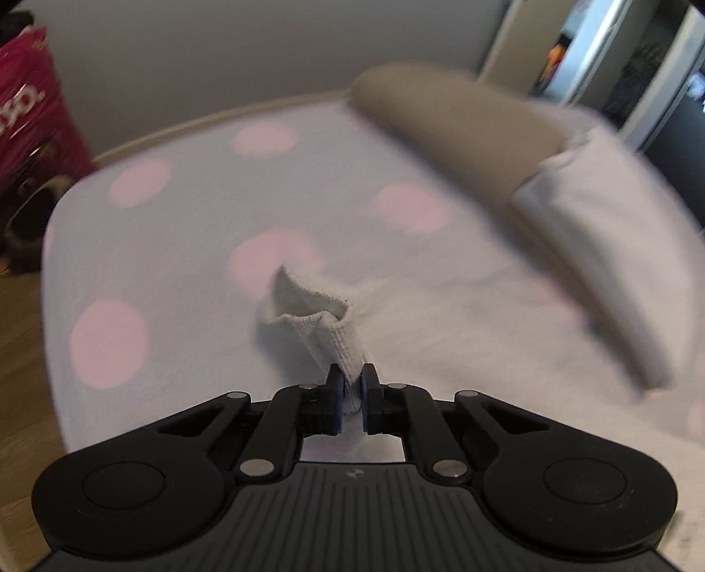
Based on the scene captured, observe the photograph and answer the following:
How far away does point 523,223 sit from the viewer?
0.31 m

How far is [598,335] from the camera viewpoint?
0.924ft

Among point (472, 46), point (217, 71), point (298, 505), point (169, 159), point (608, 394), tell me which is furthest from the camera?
point (472, 46)

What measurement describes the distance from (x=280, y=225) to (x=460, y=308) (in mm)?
170

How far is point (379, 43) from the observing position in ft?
3.57

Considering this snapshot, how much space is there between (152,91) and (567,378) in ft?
4.32

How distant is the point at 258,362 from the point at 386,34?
1428 millimetres

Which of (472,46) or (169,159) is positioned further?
(472,46)

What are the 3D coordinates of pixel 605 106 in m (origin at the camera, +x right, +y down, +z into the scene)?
(2.712, -2.036, 2.316)

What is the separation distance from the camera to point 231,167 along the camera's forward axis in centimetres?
31.0

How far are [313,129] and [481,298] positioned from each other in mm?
279

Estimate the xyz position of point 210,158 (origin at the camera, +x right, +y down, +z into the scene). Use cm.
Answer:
(-15.6, -15.0, 31.4)

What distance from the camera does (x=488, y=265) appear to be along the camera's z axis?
299 millimetres

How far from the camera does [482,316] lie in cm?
26.8

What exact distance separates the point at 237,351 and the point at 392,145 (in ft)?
0.99

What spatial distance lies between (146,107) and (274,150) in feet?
3.18

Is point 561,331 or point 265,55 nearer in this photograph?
point 561,331

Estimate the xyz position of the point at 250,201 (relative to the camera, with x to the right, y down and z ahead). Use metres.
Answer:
(-0.097, -0.088, 0.289)

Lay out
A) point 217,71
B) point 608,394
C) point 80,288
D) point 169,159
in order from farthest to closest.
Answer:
point 217,71 > point 169,159 > point 608,394 > point 80,288

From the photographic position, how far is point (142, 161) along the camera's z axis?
0.974ft

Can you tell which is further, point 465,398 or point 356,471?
point 465,398

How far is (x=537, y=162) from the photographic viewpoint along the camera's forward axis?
31.7 centimetres

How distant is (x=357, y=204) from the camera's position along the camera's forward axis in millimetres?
310
